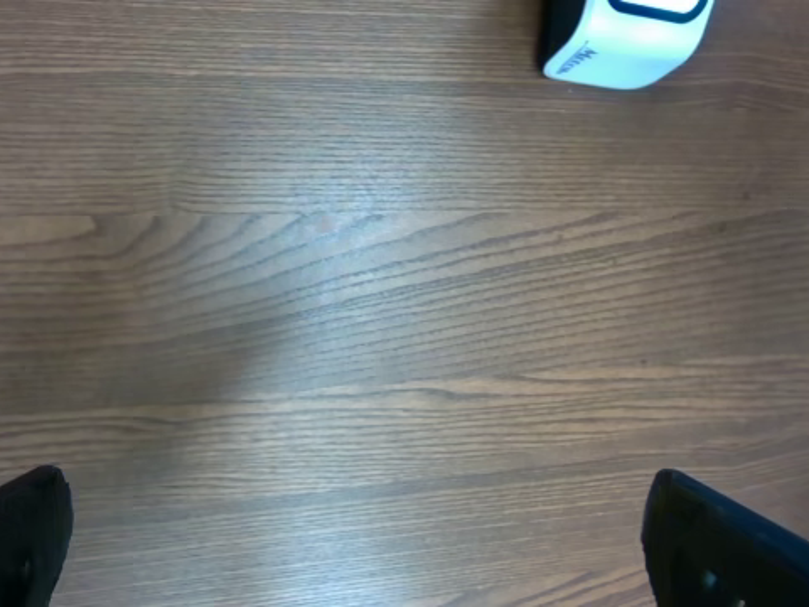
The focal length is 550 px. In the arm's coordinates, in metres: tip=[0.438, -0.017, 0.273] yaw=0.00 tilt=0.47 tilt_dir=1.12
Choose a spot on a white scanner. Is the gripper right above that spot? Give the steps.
White scanner: pixel (621, 42)
Spot straight below the gripper: (260, 338)
Error right in the picture ≈ 0.224 m
Error up in the picture ≈ 0.192 m
Picture right, in the arm's axes = (cos(yaw), sin(yaw)) = (cos(0.00), sin(0.00)) = (1.000, 0.000)
Picture up, in the arm's axes = (-sin(yaw), cos(yaw)) = (0.000, 1.000)
Move = error right × picture right + error up × picture up = 0.224 × (1.000, 0.000) + 0.192 × (0.000, 1.000) = (0.224, 0.192) m
New position = tip + move = (0.438, -0.017) + (0.224, 0.192) = (0.662, 0.175) m
Length of the move = √(0.224² + 0.192²) = 0.295 m
Lined up (within 0.02 m)? 0.295 ≥ 0.02, so no
